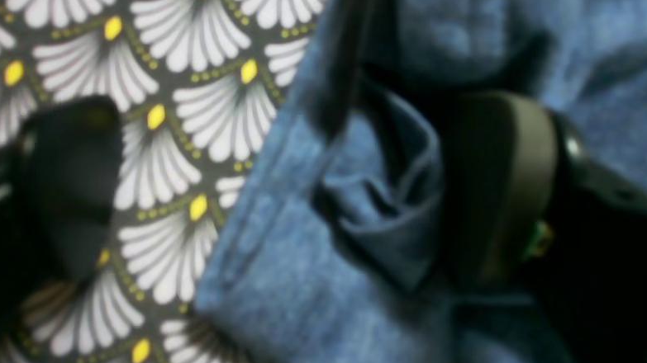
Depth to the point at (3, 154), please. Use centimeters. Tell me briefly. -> I'd estimate 6.9 cm.
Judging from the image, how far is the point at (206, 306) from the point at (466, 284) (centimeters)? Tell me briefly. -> It's about 6.5 cm.
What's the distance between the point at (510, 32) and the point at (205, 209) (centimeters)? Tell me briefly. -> Around 8.6 cm.
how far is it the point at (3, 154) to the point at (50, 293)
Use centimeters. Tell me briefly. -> About 6.0 cm, straight-line.
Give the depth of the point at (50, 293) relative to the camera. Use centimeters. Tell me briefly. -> Approximately 11.4 cm.
